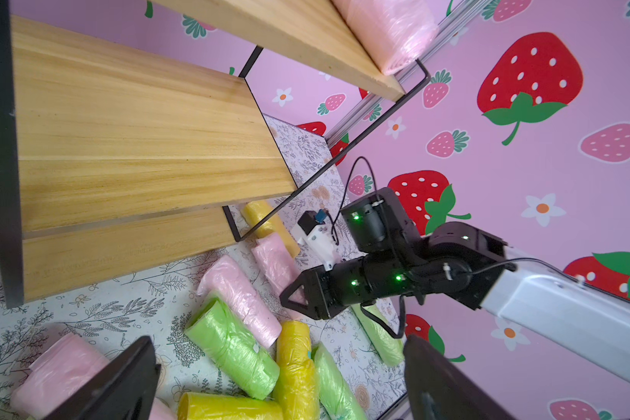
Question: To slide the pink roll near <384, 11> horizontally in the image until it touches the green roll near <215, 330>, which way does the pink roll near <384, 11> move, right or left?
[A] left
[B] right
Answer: A

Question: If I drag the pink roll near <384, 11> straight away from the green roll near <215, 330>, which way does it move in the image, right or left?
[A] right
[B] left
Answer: A

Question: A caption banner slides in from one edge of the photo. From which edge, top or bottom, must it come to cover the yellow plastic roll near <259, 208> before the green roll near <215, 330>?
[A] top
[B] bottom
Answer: A

